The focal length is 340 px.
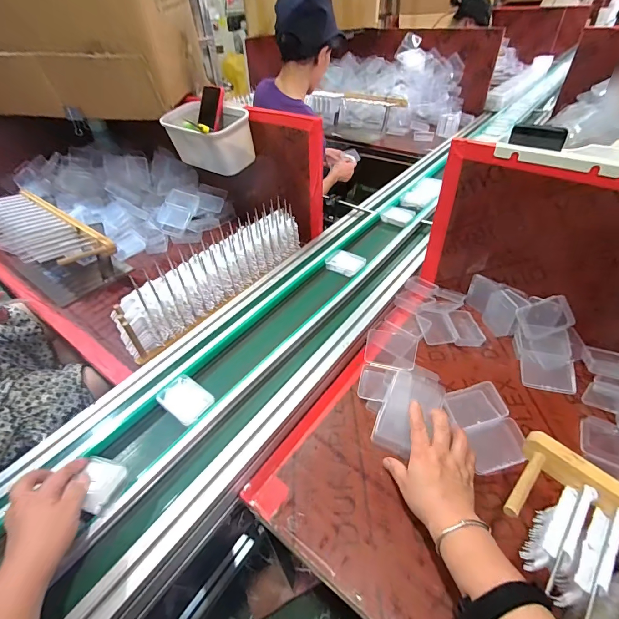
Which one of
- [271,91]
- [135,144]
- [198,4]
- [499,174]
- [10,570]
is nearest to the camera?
[10,570]

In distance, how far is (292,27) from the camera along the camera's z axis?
93.9 cm

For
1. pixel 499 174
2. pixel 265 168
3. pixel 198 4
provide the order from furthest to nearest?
pixel 198 4 > pixel 265 168 > pixel 499 174

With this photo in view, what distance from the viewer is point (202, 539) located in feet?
1.53

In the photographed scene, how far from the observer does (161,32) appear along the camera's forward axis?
0.80 m

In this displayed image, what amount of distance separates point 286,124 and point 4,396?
34.26 inches

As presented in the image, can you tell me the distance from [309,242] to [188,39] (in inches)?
25.17

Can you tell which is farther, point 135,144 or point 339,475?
point 135,144

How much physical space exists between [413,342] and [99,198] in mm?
1034

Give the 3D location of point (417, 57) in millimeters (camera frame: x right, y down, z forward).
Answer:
(476, -1116, 1498)

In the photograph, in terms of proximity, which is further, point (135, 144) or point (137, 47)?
point (135, 144)

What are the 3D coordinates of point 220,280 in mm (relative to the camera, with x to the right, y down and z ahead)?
(-196, -65, 745)

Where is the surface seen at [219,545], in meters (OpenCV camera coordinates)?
(-0.299, 0.781, 1.122)

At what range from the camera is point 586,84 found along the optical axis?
136.3 centimetres

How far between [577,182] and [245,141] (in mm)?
696

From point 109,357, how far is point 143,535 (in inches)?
15.66

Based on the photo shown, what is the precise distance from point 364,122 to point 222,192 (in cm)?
99.6

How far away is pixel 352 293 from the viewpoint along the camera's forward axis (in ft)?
2.37

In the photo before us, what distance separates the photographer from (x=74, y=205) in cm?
103.1

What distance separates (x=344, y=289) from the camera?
71.7cm

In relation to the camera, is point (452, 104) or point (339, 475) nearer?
point (339, 475)

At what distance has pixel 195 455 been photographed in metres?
0.49

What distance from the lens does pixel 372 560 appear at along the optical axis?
1.400ft
